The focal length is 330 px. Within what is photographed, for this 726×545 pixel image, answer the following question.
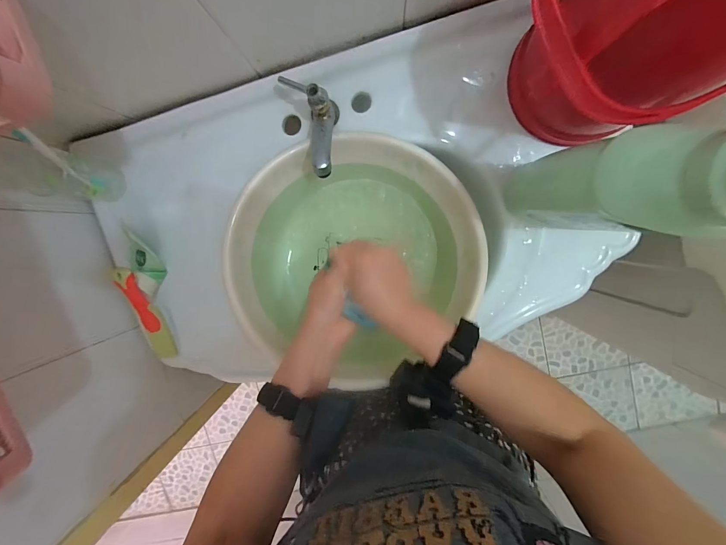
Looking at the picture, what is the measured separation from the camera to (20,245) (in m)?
0.375

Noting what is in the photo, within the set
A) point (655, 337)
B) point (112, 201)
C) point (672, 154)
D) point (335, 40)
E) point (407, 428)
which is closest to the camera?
point (672, 154)

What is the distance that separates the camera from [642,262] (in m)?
0.592

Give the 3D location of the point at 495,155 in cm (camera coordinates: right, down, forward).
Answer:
(18.0, -15.9, 45.0)

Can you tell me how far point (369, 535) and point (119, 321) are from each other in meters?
0.521

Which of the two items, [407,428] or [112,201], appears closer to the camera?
[407,428]

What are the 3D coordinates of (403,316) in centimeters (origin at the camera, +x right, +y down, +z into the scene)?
(4.2, 4.6, 34.1)

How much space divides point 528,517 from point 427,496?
0.065 m

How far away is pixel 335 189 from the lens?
527 mm

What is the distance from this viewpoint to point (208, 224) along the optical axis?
52.9cm

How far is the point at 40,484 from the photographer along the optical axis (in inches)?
14.65

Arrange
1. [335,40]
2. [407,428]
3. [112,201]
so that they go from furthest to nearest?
[112,201] → [335,40] → [407,428]

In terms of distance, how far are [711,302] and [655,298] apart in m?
0.117

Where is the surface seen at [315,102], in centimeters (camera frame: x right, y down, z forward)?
(-5.9, -20.9, 39.9)

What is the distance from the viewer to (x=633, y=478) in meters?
0.222

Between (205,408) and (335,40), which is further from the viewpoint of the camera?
(205,408)

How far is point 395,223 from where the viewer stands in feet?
1.720

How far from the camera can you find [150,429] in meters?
0.531

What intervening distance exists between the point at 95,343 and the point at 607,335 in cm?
95.6

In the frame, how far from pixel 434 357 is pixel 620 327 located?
0.574 metres

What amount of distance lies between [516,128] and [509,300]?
239 millimetres

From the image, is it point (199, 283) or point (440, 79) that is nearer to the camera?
point (440, 79)

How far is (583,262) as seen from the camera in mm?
470
